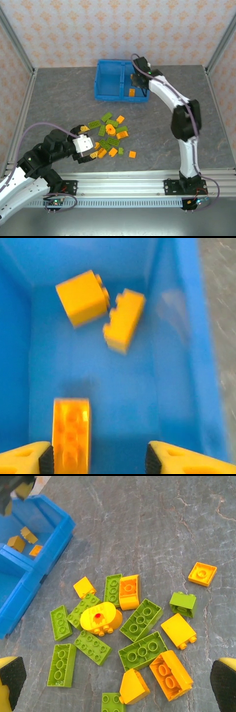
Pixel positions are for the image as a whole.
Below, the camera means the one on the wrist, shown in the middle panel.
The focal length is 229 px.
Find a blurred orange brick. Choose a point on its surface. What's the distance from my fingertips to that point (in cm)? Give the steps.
Where the fingertips would meet: pixel (99, 451), depth ≈ 9.3 cm
Blurred orange brick: pixel (70, 446), depth ≈ 19.3 cm
Forward = object depth - fingertip depth = 19.3 - 9.3 = 10.0 cm
Right of the fingertips ≈ -2.4 cm
Down from the fingertips ≈ 3.3 cm
Total distance = sqrt(forward^2 + right^2 + down^2) = sqrt(10.0^2 + (-2.4)^2 + 3.3^2) = 10.8 cm
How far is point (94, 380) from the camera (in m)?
0.23
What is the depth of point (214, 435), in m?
0.10
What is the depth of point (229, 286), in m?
0.24
